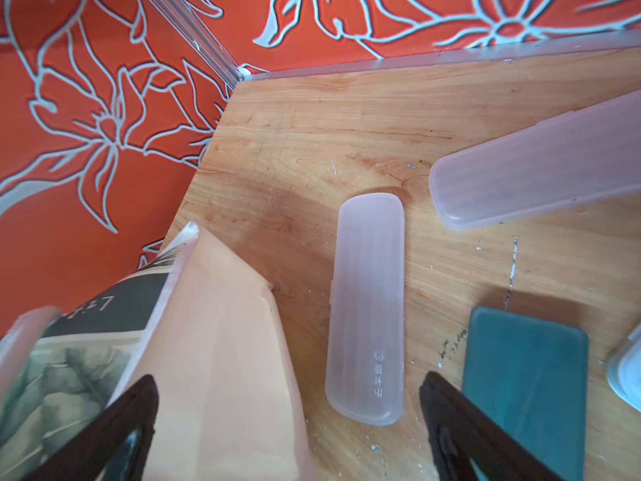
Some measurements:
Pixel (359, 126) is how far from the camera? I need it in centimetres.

38.9 cm

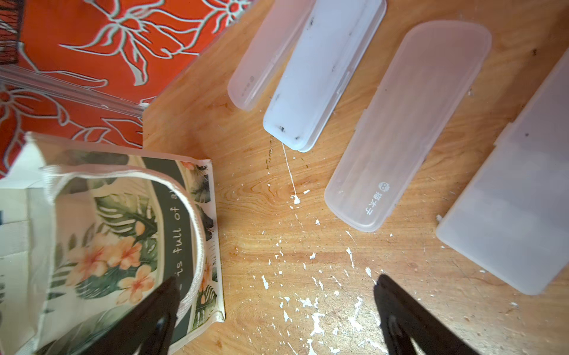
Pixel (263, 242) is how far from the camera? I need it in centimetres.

33.4 cm

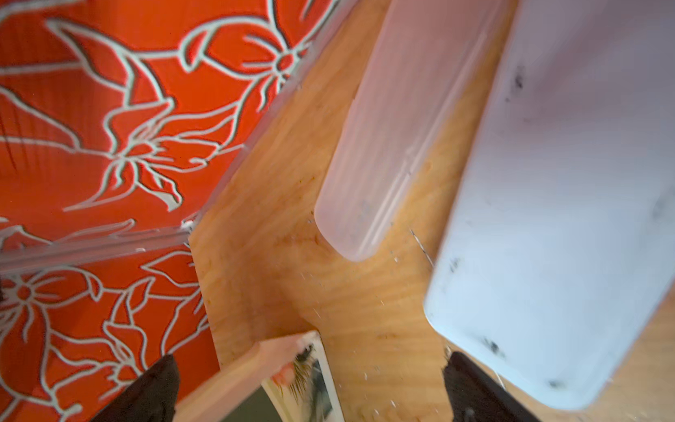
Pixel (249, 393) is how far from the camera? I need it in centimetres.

25.6 cm

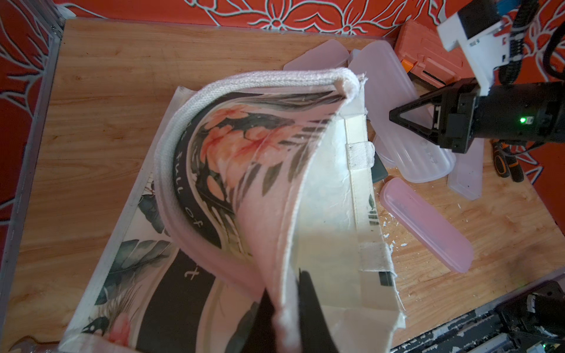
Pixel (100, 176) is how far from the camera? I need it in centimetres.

33.1 cm

